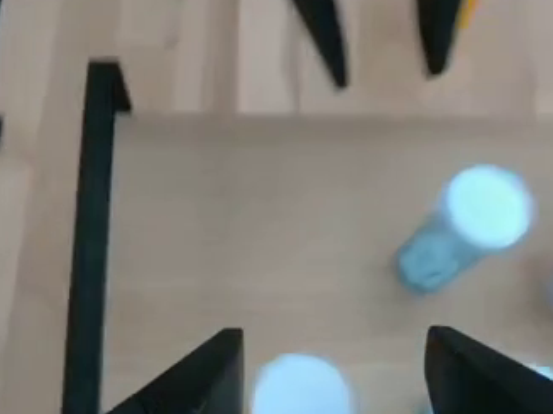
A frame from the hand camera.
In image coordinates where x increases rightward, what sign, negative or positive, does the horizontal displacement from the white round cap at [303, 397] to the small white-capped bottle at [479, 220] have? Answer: positive
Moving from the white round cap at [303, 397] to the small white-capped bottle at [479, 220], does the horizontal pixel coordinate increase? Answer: yes
